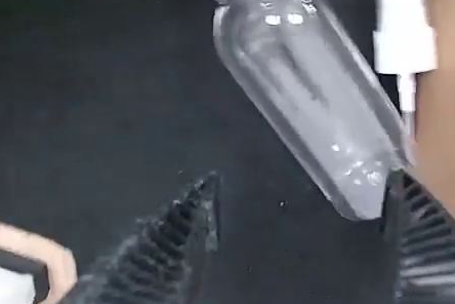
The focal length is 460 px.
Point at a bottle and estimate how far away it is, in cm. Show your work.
Position in the image: (284, 46)
Edges: (260, 110), (352, 41)
Span in pixels = √((352 - 260)² + (110 - 41)²) = 115 px
Actual span ≈ 4.8 cm
Depth = focal length × actual span / span in pixels = 460 × 4.8 / 115 = 19.2 cm
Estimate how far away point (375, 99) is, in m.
0.199
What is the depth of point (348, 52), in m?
0.192
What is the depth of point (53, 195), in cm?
18.3
